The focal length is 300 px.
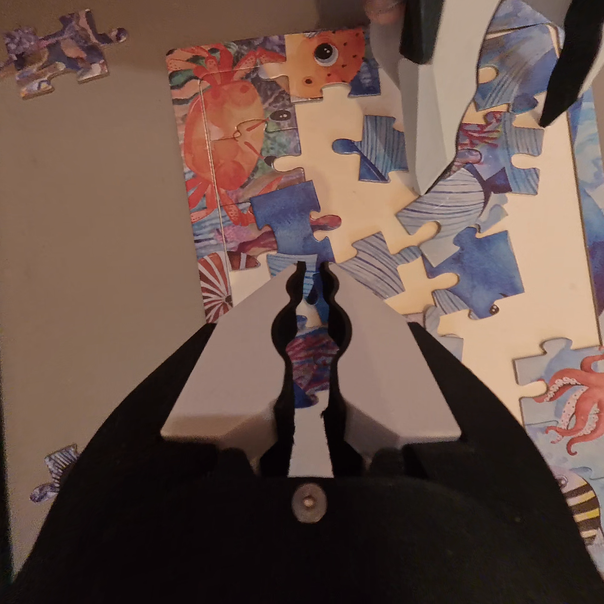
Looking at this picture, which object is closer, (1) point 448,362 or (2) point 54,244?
(1) point 448,362

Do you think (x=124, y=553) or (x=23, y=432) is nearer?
(x=124, y=553)

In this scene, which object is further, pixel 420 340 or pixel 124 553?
pixel 420 340

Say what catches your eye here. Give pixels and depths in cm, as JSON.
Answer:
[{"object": "table", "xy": [88, 249], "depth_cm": 16.3}]

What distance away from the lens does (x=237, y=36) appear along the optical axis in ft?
0.511

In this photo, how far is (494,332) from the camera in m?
0.156

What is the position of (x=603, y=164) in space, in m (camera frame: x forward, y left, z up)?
(0.150, -0.158, 0.072)

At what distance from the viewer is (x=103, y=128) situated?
16.0 centimetres

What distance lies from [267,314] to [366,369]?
0.120ft

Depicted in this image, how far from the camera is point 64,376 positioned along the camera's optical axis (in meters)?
0.166

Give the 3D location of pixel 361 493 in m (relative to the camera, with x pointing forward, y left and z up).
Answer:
(0.051, -0.010, -0.032)

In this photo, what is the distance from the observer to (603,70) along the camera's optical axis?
0.487ft

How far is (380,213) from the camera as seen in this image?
0.157 m

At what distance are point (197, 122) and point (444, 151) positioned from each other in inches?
4.88

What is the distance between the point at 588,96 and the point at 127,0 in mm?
246

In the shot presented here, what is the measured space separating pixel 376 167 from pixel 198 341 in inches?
4.96

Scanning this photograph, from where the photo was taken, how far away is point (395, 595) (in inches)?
1.61

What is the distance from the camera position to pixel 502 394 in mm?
157
